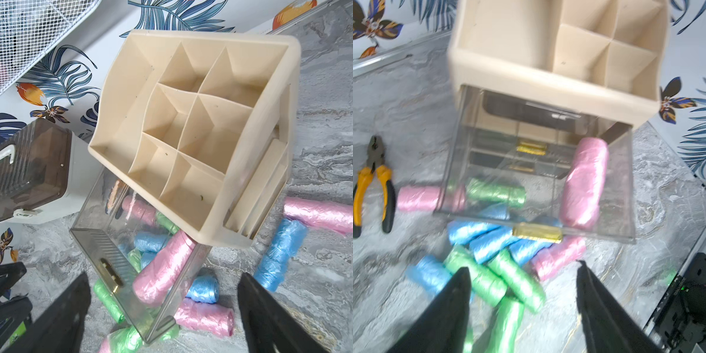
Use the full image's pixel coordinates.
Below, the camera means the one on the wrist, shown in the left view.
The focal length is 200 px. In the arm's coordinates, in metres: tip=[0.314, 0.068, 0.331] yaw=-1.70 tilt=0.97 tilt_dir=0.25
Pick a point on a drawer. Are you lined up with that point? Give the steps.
Drawer: pixel (103, 247)
Where the gripper would land if lowered straight down: (251, 272)
Error right in the image: about -0.188 m
Error up in the image: about 0.032 m
Image right, in the arm's axes = (cos(yaw), sin(yaw)) = (cos(-1.70), sin(-1.70)) = (-0.129, -0.992)
Image up, in the arm's axes = (-sin(yaw), cos(yaw)) = (0.992, -0.129)
Move = error right * image right + error up * image up = -0.188 * (-0.129, -0.992) + 0.032 * (0.992, -0.129) = (0.056, 0.182) m
New position = tip + move = (0.314, 0.068) + (0.056, 0.182) = (0.370, 0.250) m
Distance to move = sqrt(0.056^2 + 0.182^2) = 0.190 m
Lined up (within 0.02 m)? 0.190 >= 0.02, so no
